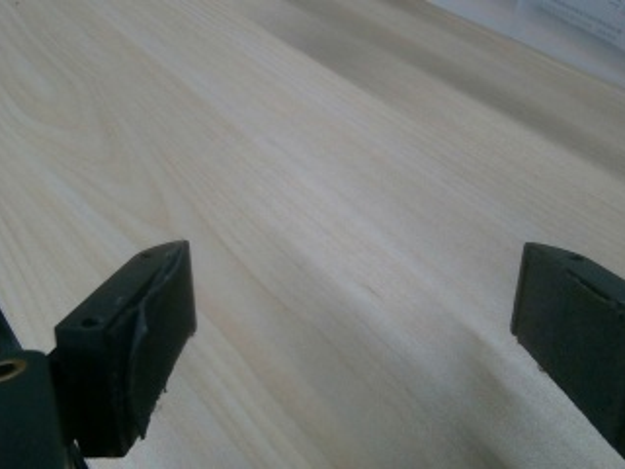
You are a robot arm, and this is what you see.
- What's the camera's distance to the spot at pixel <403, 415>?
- 12 cm
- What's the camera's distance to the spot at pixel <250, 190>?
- 16 cm
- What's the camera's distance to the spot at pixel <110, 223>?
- 16 cm
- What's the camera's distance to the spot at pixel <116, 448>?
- 7 cm
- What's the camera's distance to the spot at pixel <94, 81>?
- 20 cm
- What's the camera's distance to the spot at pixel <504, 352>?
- 12 cm
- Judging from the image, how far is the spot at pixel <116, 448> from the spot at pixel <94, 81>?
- 19 cm
